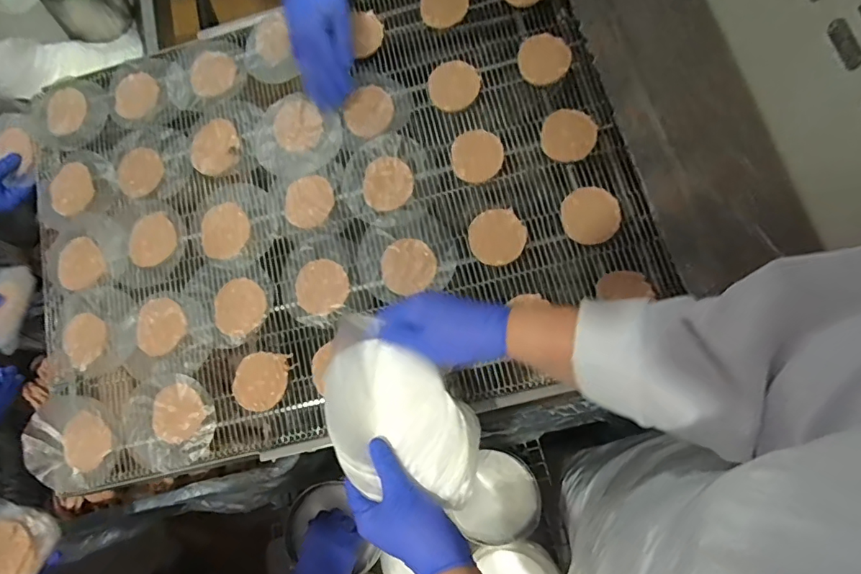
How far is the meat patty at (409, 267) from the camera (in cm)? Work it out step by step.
Opposite edges: (409, 238), (409, 296)
Real span ≈ 7.1 cm
Span in pixels = 296 - 238 = 58 px
Focal length ≈ 500 px
Depth = focal length * real span / span in pixels = 500 * 7.1 / 58 = 61.2 cm
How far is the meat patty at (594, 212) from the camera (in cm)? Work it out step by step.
Opposite edges: (560, 216), (621, 216)
Real span ≈ 7.4 cm
Span in pixels = 621 - 560 = 61 px
Depth = focal length * real span / span in pixels = 500 * 7.4 / 61 = 60.7 cm
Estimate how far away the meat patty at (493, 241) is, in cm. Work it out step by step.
Opposite edges: (467, 237), (527, 237)
Real span ≈ 7.4 cm
Span in pixels = 527 - 467 = 60 px
Depth = focal length * real span / span in pixels = 500 * 7.4 / 60 = 61.7 cm
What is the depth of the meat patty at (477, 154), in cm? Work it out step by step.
Opposite edges: (477, 129), (477, 185)
Real span ≈ 7.1 cm
Span in pixels = 185 - 129 = 56 px
Depth = focal length * real span / span in pixels = 500 * 7.1 / 56 = 63.4 cm
